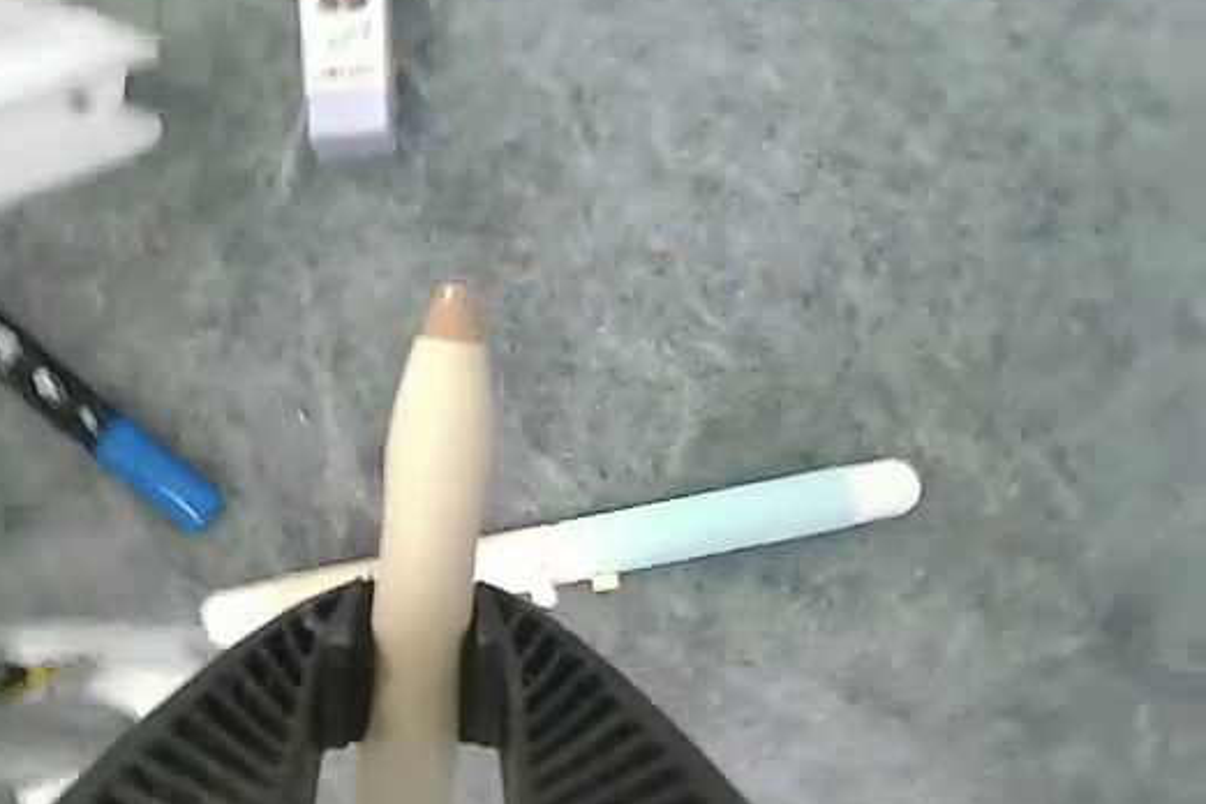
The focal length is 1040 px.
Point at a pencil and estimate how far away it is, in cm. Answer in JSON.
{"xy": [437, 444], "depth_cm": 12.0}
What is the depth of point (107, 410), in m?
0.209
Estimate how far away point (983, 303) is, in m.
0.214
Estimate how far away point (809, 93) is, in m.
0.217
